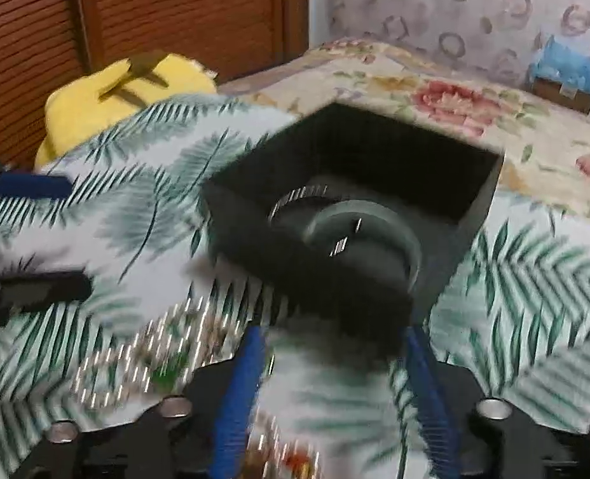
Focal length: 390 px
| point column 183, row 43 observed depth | 38.4 inches |
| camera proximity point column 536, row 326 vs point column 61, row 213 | Point column 536, row 326 |
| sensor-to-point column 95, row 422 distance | 6.5 inches |
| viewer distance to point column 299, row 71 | 43.3 inches |
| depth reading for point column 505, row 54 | 63.4 inches |
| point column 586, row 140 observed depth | 34.5 inches |
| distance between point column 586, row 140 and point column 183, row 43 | 46.9 inches |
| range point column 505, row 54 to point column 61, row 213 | 79.9 inches |
